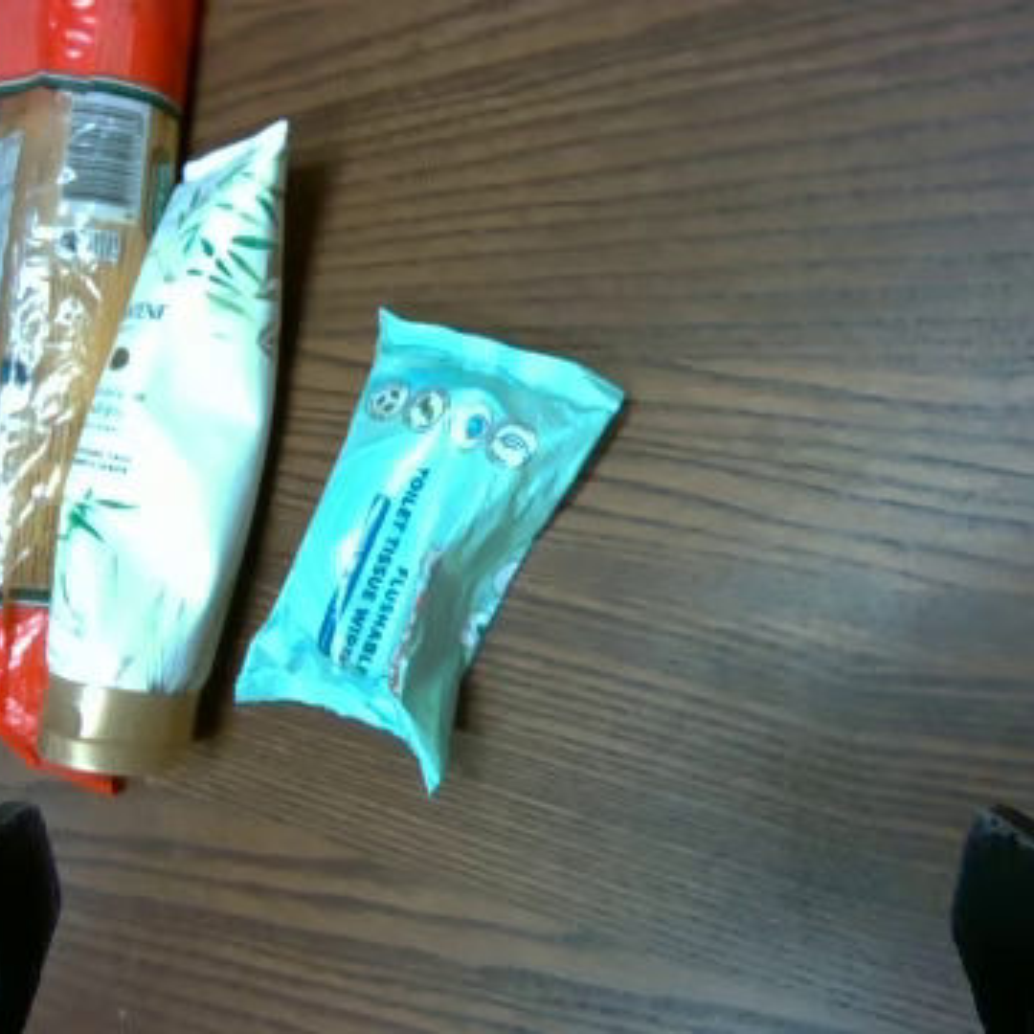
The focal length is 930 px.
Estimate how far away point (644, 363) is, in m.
0.269
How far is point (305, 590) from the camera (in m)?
0.267
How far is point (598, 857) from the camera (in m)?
0.263
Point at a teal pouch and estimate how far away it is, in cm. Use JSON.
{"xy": [423, 532], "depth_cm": 26.3}
